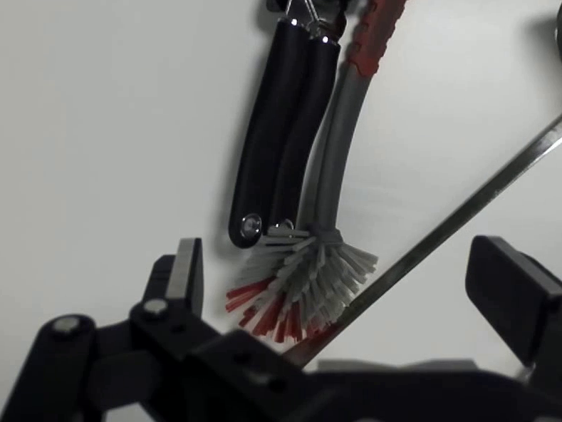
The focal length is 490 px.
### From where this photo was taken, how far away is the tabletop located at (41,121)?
Roughly 31.1 cm.

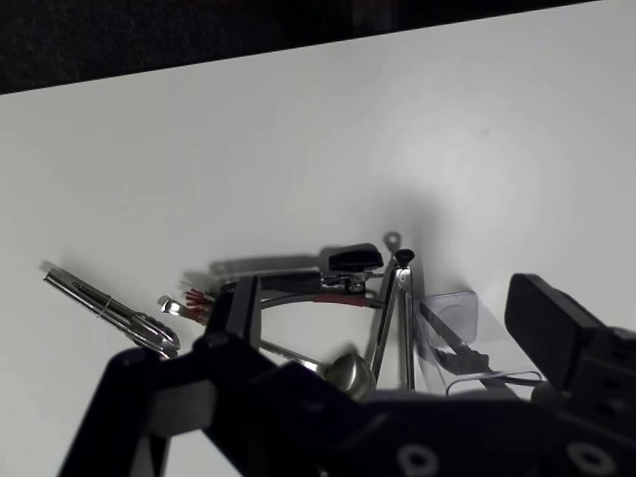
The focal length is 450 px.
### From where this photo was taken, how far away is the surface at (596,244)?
Roughly 63.5 cm.

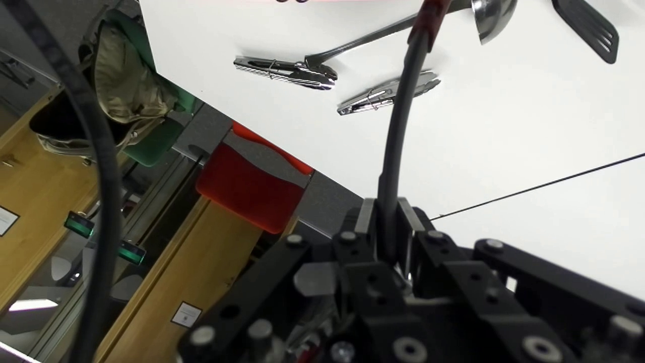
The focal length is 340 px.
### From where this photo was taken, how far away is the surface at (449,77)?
Roughly 46.3 cm.

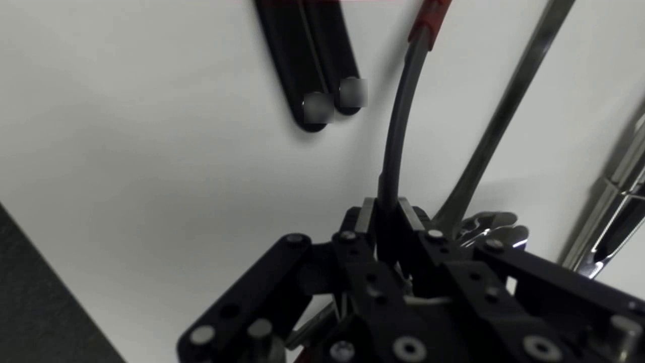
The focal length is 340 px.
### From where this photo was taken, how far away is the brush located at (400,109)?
Roughly 16.4 cm.

